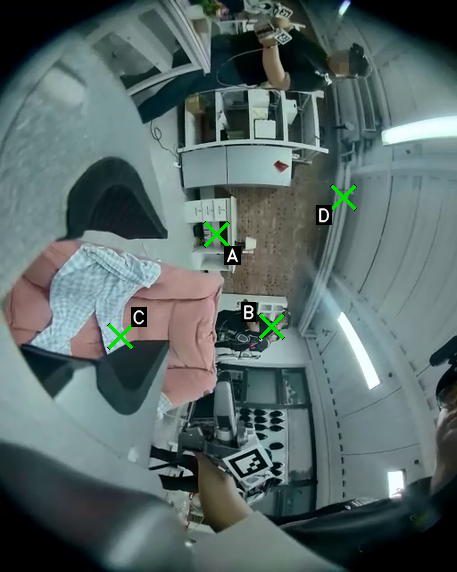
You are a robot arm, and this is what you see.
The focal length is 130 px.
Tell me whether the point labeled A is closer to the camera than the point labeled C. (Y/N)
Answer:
N.
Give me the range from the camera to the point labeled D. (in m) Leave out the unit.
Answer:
1.55
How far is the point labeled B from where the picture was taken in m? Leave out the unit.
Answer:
1.66
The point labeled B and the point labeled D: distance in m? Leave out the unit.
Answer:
2.34
